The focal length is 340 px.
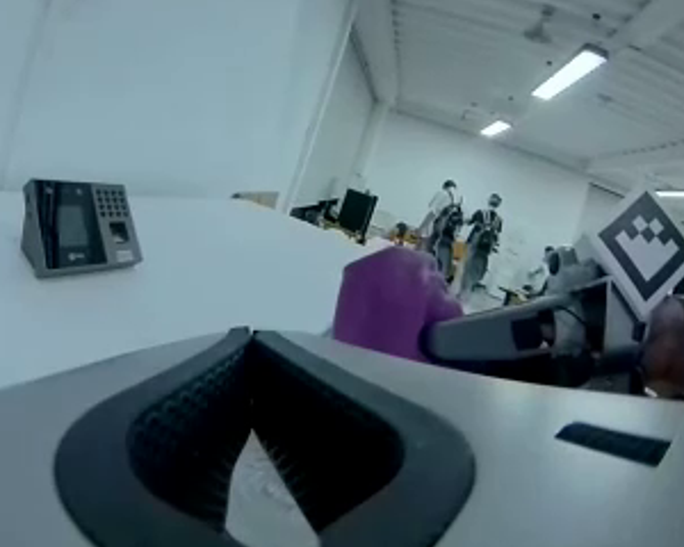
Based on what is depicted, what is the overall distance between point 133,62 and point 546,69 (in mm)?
4073

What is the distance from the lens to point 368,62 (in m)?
3.940

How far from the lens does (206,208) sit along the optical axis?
3.054ft

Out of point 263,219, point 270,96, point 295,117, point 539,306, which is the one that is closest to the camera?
point 539,306

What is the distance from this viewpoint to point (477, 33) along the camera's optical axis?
2899 millimetres

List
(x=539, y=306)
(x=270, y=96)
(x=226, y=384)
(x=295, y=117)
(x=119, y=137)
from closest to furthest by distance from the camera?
1. (x=226, y=384)
2. (x=539, y=306)
3. (x=119, y=137)
4. (x=270, y=96)
5. (x=295, y=117)

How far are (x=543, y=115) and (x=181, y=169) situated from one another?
517.8 centimetres

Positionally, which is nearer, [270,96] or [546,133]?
[270,96]

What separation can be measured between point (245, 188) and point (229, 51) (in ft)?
2.439

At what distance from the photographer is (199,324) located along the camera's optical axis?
1.376ft

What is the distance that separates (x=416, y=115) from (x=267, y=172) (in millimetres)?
3923

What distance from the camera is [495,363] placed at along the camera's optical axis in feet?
0.835

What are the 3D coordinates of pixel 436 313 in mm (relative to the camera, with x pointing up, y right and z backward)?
(-30, 70, -270)

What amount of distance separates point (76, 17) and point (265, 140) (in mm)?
1229

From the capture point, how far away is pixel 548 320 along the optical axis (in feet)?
0.771

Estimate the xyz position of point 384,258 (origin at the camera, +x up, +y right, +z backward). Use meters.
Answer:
(0.011, 0.032, -0.274)

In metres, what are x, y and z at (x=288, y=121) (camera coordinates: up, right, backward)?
(0.872, -0.286, -1.846)

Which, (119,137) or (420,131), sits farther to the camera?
(420,131)

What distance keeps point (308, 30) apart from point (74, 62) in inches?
58.53

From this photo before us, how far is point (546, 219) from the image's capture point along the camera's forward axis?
514.8 centimetres

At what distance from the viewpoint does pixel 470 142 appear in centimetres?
501.7

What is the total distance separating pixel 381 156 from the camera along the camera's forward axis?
16.445ft

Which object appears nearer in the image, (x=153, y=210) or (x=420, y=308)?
(x=420, y=308)
